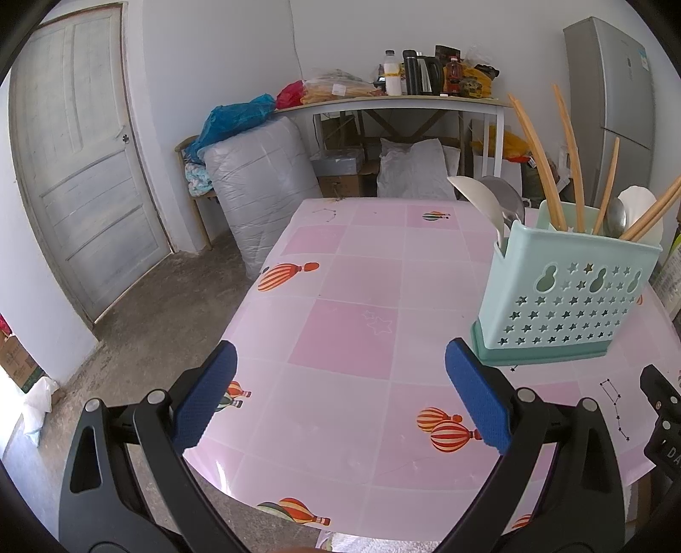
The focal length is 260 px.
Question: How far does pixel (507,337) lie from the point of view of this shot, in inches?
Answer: 7.4 inches.

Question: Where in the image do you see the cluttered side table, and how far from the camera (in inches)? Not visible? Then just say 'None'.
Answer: (404,102), 34.4 inches

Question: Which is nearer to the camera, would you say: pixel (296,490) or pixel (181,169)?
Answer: Pixel (296,490).

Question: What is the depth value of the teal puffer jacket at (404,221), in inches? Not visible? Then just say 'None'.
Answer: None

